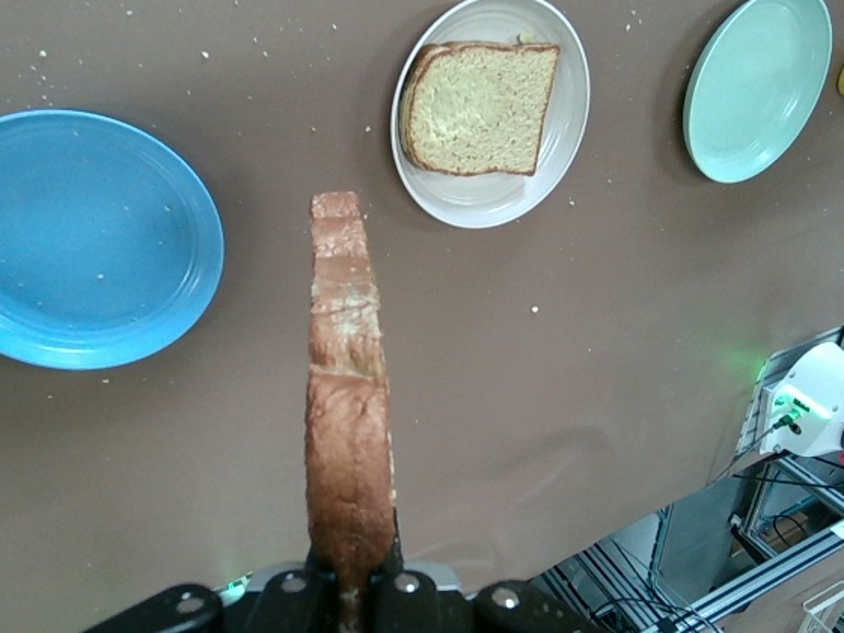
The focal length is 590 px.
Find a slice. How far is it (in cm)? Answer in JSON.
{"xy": [477, 95], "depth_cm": 48.6}
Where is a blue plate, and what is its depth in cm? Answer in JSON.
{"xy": [68, 243], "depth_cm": 42.6}
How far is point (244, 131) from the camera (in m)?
0.445
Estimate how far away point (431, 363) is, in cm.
63.3
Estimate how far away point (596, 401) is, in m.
0.784
